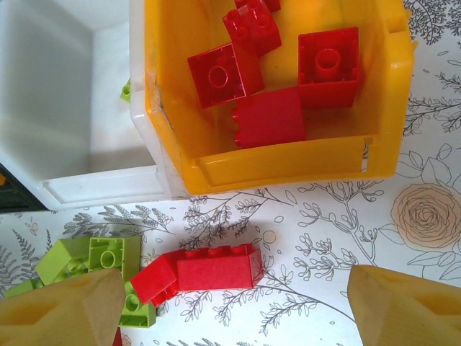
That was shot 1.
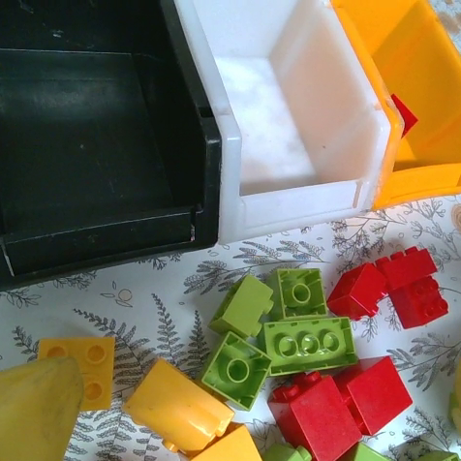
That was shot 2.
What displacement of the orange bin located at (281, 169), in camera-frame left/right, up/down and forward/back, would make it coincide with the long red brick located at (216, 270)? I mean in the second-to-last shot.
3.7 centimetres left, 6.0 centimetres down, 0.9 centimetres forward

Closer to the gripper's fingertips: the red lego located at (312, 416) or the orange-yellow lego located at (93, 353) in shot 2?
the orange-yellow lego

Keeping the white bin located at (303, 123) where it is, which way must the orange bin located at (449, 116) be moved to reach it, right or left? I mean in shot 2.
left

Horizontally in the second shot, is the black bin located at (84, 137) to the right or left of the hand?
left

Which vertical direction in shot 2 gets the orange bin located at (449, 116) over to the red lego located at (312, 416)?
down

